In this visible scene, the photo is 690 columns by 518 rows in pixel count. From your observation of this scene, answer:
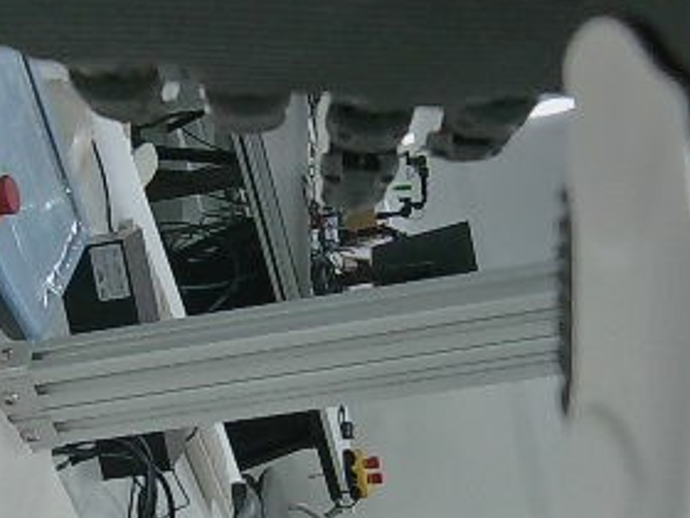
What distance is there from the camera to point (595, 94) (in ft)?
0.304

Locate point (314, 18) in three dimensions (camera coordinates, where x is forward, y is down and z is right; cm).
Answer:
(9.2, -1.9, -0.3)

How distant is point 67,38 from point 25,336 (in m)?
0.810

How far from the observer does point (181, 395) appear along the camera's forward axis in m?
0.649

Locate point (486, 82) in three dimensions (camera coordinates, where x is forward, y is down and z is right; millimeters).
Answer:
(99, -15, 12)

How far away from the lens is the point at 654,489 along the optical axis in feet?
0.373

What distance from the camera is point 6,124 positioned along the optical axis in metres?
0.882

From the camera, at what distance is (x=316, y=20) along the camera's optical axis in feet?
0.302

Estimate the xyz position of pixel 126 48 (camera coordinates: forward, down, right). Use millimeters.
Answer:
(94, -17, -18)

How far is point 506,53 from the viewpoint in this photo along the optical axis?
97 mm

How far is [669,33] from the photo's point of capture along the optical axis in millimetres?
85

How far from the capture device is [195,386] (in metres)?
0.646

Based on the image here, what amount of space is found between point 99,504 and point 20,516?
1.234 ft

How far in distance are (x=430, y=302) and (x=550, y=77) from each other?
53.7 cm

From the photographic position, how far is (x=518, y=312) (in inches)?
24.70
